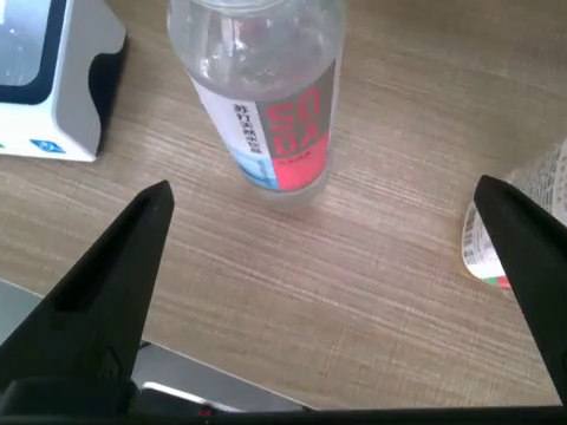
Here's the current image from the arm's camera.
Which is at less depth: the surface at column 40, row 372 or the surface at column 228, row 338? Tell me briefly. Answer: The surface at column 40, row 372 is closest.
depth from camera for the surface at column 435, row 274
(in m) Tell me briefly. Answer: 0.247 m.
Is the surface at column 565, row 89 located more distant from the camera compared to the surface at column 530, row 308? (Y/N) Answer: Y
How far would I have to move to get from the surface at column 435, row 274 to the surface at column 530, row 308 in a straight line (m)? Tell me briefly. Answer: Approximately 0.159 m.
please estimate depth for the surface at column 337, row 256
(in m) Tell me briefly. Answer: It's 0.256 m away.
